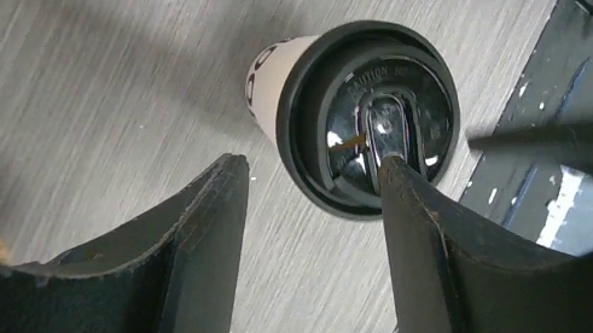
The side offset from the fingertips to the lid @ (377, 101) works out to 2.6cm to the right.
The TCP must translate sideways to align with the cup @ (348, 98), by 1.4cm to the right.
Projected onto the approach axis, the distance from the fingertips to the lid @ (377, 101) comes to 4.7cm.
